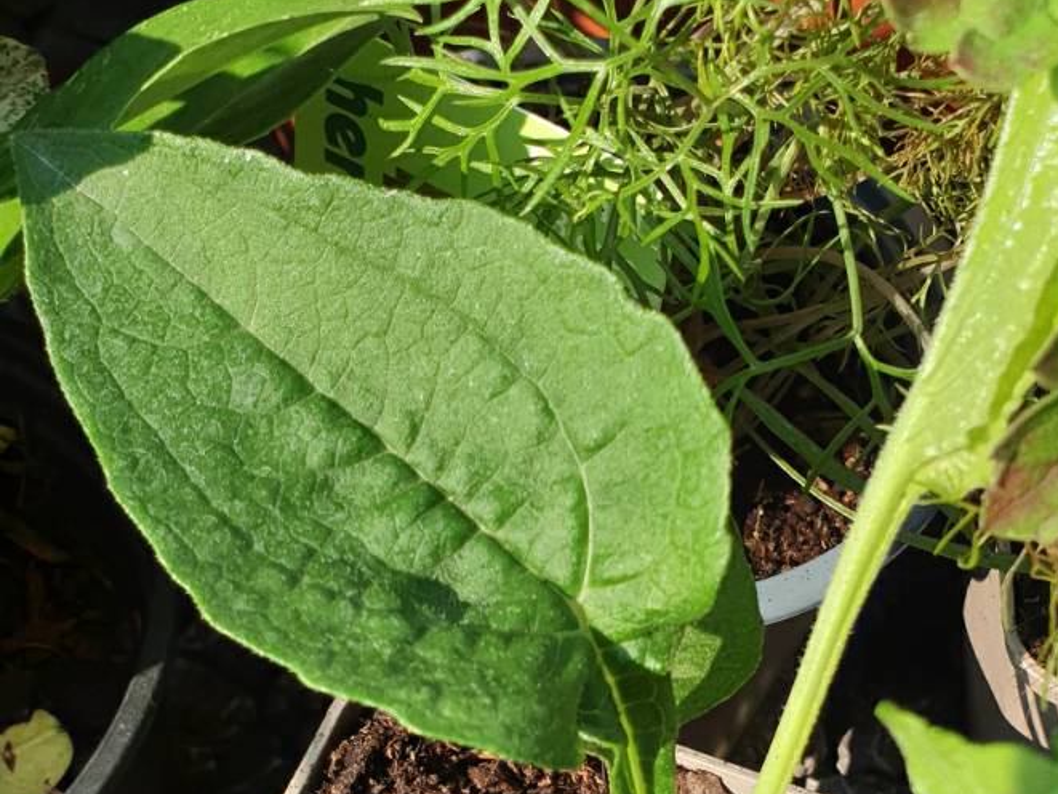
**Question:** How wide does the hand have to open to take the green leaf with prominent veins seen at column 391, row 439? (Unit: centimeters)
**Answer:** 5.9 cm

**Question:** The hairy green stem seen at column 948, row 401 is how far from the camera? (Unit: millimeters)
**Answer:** 258 mm

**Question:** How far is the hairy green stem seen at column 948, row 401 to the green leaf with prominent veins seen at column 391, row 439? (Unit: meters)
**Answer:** 0.067 m

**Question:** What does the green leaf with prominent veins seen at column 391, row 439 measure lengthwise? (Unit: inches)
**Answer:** 3.8 in

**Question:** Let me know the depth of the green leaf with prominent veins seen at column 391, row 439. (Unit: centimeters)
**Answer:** 27.2 cm

